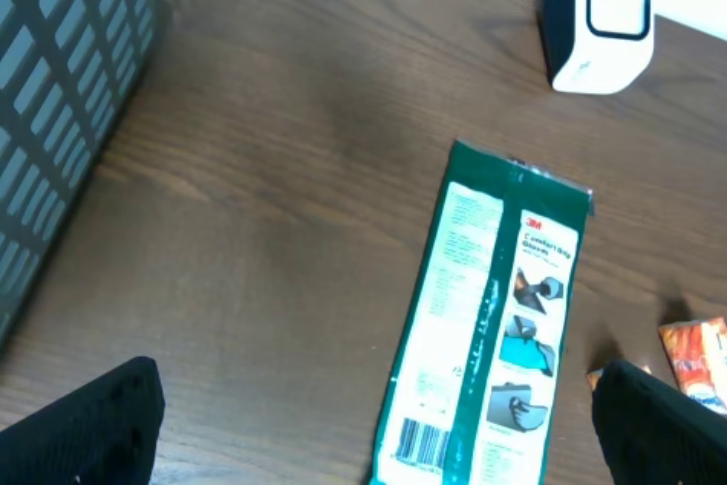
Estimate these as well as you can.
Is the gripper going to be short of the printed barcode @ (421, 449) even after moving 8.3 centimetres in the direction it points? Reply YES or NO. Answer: YES
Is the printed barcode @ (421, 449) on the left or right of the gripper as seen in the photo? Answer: Going by the photo, right.
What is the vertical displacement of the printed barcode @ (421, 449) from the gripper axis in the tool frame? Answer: A correction of 24.4 centimetres down.
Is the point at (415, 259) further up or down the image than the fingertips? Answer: In the image, the point at (415, 259) appears further up.
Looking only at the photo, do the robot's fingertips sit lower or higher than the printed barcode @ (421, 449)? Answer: In the photo, the robot's fingertips appear higher than the printed barcode @ (421, 449).
